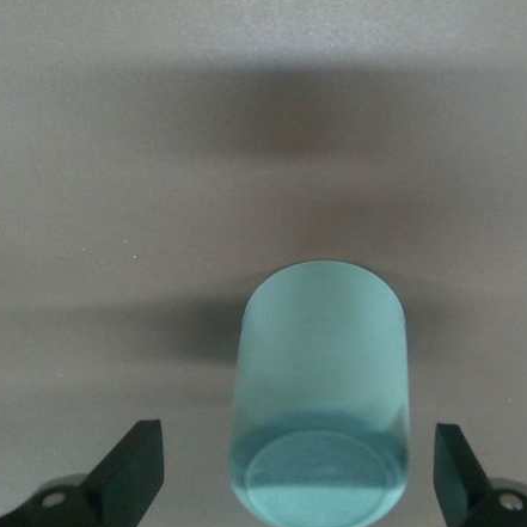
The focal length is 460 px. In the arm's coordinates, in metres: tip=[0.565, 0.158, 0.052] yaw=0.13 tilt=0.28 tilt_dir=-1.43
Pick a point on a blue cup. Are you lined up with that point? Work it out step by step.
Blue cup: pixel (319, 446)
Going straight down, the gripper lands at: (303, 434)
Error right in the picture ≈ 0.006 m
Error up in the picture ≈ 0.018 m (measured parallel to the ground, though from here the point appears below the landing spot)
Picture right, in the arm's axes = (cos(yaw), sin(yaw)) = (cos(0.13), sin(0.13)) = (0.992, 0.130)
Picture up, in the arm's axes = (-sin(yaw), cos(yaw)) = (-0.130, 0.992)
Move = error right × picture right + error up × picture up = 0.006 × (0.992, 0.130) + 0.018 × (-0.130, 0.992) = (0.004, 0.019) m
Goal = tip + move = (0.565, 0.158) + (0.004, 0.019) = (0.569, 0.177) m
Distance to move = √(0.004² + 0.019²) = 0.019 m
Lined up (within 0.02 m)? 0.019 < 0.02, so yes
